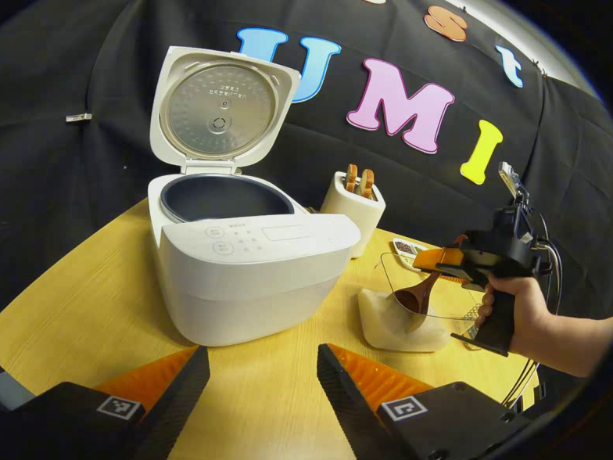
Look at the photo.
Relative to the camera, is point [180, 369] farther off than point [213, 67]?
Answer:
no
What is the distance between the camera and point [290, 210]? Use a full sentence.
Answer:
The distance from the camera to point [290, 210] comes out to 39.0 cm.
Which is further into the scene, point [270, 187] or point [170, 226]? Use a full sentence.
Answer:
Of the two, point [270, 187] and point [170, 226], the farther is point [270, 187].
